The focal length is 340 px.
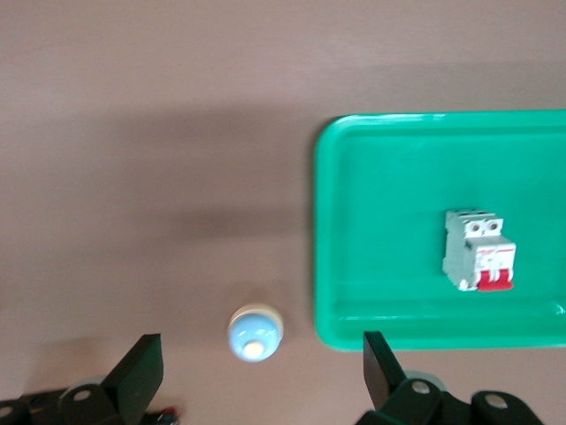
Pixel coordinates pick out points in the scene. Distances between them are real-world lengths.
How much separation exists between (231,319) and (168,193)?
0.167 m

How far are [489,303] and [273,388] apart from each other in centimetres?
29.1

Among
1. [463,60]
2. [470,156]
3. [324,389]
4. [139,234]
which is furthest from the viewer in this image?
[324,389]

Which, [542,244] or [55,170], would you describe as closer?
[55,170]

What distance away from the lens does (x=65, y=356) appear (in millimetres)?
432

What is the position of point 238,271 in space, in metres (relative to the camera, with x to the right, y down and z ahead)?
(-0.054, 0.066, 0.393)

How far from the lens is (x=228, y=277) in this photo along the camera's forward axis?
0.395 meters

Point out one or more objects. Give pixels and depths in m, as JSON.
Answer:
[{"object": "breaker", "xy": [478, 251], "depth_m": 0.315}, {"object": "tray", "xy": [371, 221], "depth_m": 0.373}]

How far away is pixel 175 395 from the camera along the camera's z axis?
453 mm

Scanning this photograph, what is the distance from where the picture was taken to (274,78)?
0.326 metres

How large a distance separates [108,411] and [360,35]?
332mm

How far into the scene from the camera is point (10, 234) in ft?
1.237

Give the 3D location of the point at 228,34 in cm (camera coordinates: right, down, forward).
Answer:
(-5.2, -16.5, 31.3)

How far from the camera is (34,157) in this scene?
350 millimetres

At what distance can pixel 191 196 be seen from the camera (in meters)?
0.364

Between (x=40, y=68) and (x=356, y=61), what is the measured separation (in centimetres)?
30.1

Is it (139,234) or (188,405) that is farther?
(188,405)

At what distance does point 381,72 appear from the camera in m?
0.324
